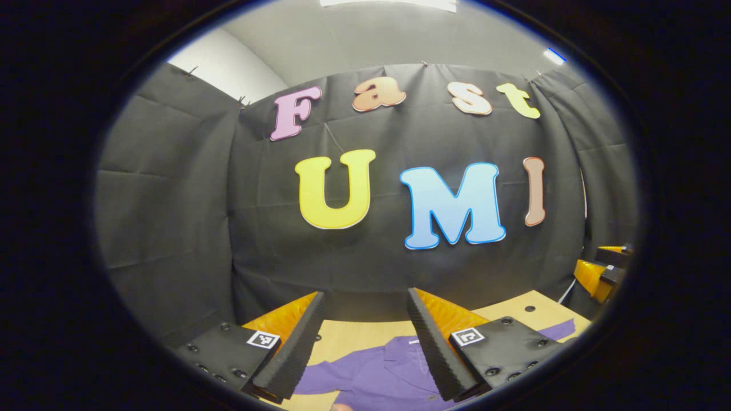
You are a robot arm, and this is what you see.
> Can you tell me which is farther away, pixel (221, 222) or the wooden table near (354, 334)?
pixel (221, 222)
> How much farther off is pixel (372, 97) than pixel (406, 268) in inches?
roughly 4.7 inches
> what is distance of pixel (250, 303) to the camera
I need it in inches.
roughly 30.9 inches
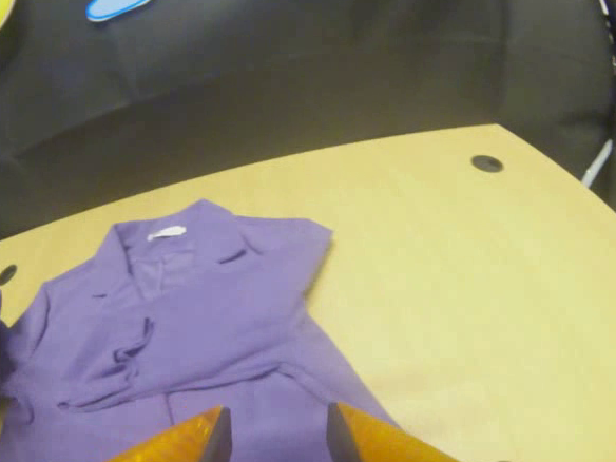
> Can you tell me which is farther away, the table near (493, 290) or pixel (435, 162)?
pixel (435, 162)
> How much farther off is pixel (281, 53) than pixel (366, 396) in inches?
roughly 8.9 inches
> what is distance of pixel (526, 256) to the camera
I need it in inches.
roughly 13.2 inches
